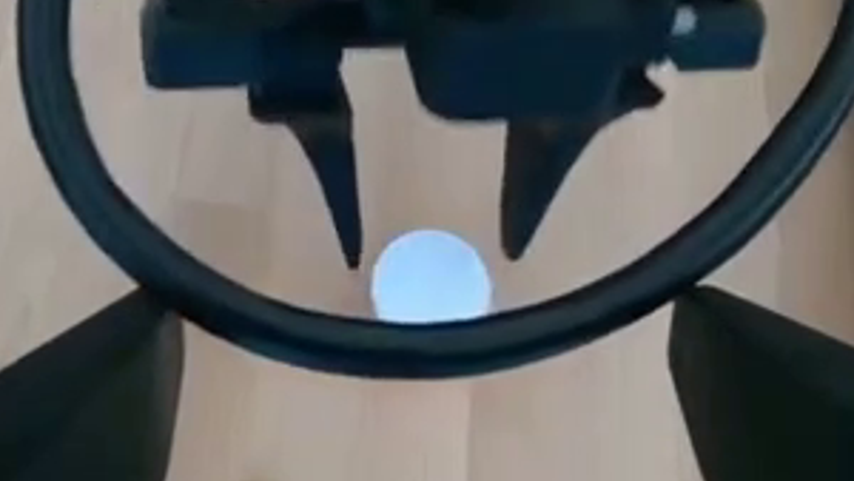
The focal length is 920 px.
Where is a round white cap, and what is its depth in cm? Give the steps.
Position in the image: (434, 286)
Edge pixels: (371, 277), (488, 277)
Apparent span = 488 − 371 = 117 px
Actual span ≈ 4.5 cm
Depth = focal length × actual span ÷ apparent span = 920 × 4.5 ÷ 117 = 35.4 cm
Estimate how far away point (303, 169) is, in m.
0.431
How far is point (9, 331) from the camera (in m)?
0.400
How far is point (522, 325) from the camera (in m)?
0.103
